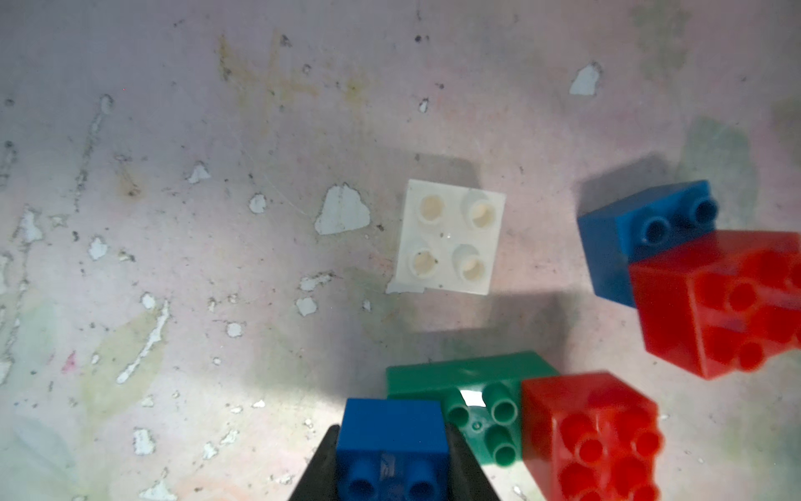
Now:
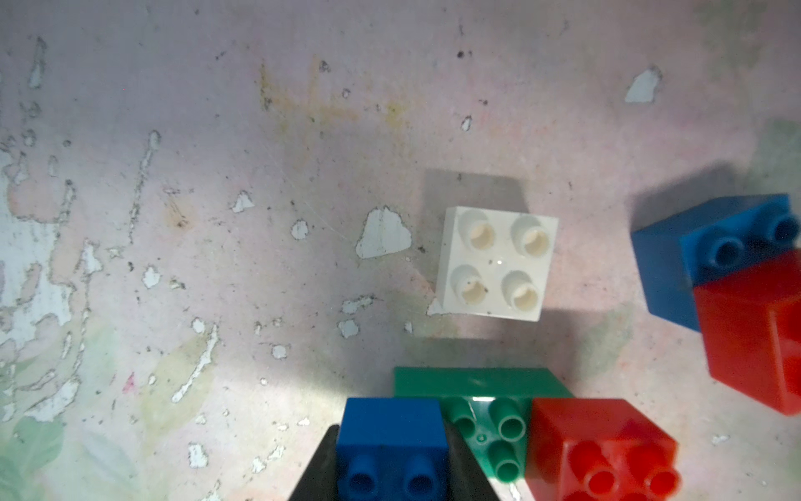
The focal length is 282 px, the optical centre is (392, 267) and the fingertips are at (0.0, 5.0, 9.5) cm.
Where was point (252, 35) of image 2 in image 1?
[212, 5]
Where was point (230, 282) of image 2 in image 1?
[184, 255]
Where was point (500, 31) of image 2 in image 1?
[455, 19]
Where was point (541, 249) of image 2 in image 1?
[489, 223]
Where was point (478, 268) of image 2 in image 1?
[428, 240]
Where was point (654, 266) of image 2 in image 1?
[596, 248]
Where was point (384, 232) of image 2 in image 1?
[343, 209]
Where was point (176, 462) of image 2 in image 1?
[119, 449]
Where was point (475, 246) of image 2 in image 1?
[425, 218]
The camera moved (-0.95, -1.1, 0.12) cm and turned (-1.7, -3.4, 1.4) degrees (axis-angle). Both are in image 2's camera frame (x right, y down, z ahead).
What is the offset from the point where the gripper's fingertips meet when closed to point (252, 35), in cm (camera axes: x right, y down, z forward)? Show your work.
In image 1: (212, 5)
Lens distortion: small, but non-square pixels can throw off triangulation
Estimated depth ≈ 9.3 cm
Right of the camera ≈ -4.6 cm
Down from the camera ≈ -7.2 cm
From the fingertips = (right, down, depth) − fingertips = (-4.6, -7.2, 9.3) − (0.0, 5.0, 9.5) = (-4.6, -12.2, -0.2) cm
Is that point where the fingertips would close? no
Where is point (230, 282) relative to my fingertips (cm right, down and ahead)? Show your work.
In image 1: (184, 255)
Lens distortion: small
With the camera's turn undone = (184, 255) rotated by (1.7, 3.4, -1.4) degrees = (208, 252)
Shift in y = 252 − 282 = -30 px
Pixels from centre = 252 − 267 = -15 px
Depth = (focal length × move down − pixels from centre × move ahead) / shift = (282 × (-1.1) − (-15) × 0.12) / (-30) = (-310.2 − (-1.8)) / (-30) = -308.4 / (-30) = 10.3 cm
Right of the camera = (x − centre x) × depth / focal length = (230 − 392) × 10.3 / 282 = -5.9 cm
Down from the camera = (y − centre y) × depth / focal length = (282 − 267) × 10.3 / 282 = 0.5 cm
From the fingertips = (right, down, depth) − fingertips = (-5.9, 0.5, 10.3) − (0.0, 5.0, 9.5) = (-5.9, -4.5, 0.8) cm
Is that point where the fingertips would close? no
